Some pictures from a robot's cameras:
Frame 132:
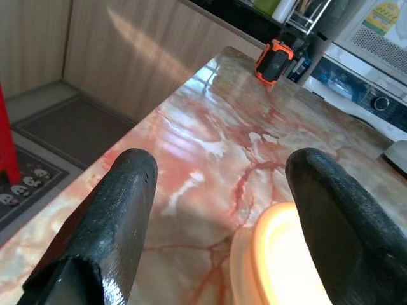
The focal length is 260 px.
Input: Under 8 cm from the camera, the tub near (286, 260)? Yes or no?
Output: No
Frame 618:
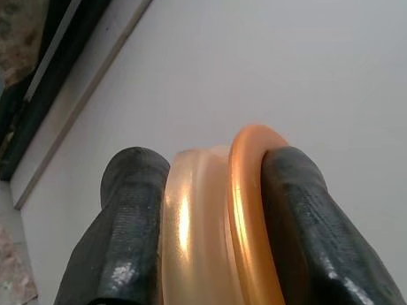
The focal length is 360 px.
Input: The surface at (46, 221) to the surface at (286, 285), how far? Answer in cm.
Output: 84.8
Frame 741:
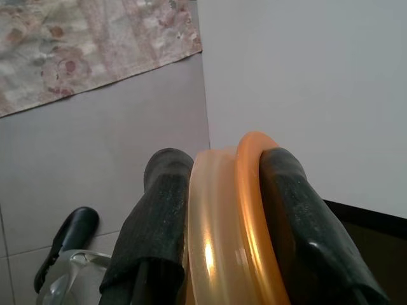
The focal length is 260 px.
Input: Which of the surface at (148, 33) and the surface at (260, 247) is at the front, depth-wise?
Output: surface at (260, 247)
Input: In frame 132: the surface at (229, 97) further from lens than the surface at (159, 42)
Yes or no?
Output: No
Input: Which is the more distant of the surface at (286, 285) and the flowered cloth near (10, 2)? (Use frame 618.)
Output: flowered cloth near (10, 2)
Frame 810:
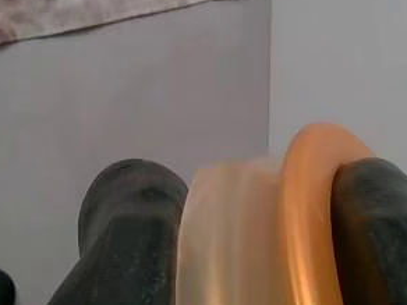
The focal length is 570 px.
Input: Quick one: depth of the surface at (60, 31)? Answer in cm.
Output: 65.2
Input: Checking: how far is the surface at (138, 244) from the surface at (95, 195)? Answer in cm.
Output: 2.8
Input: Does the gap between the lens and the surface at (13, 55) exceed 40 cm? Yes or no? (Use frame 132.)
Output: Yes
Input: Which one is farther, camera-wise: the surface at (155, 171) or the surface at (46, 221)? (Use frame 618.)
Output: surface at (46, 221)
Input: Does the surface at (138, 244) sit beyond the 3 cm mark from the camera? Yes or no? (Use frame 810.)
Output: Yes
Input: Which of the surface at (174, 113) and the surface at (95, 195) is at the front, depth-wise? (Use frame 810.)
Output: surface at (95, 195)
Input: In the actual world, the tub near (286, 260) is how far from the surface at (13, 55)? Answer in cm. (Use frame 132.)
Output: 132.2
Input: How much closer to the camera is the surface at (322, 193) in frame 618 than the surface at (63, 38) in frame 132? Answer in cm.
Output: 118.7
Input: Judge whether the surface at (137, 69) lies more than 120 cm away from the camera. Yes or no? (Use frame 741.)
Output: No
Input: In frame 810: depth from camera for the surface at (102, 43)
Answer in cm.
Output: 67.1
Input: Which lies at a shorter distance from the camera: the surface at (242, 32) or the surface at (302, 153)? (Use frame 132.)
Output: surface at (302, 153)
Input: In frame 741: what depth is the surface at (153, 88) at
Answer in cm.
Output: 65.4
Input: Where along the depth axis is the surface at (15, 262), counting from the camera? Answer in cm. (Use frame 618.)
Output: 83.3
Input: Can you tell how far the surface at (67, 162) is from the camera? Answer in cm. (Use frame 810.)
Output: 65.9
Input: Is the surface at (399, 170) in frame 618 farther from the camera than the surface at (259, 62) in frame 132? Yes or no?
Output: No
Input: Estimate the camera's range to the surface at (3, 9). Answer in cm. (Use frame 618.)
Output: 56.0
